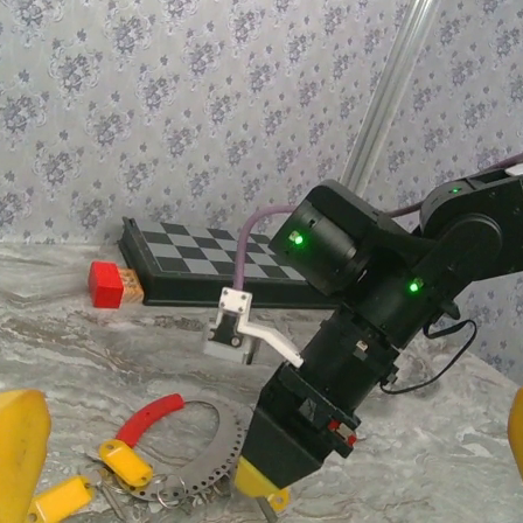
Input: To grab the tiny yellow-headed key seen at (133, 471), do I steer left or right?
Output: left
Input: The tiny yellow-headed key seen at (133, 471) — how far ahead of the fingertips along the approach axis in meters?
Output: 0.161
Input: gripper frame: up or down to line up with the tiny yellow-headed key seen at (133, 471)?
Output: down
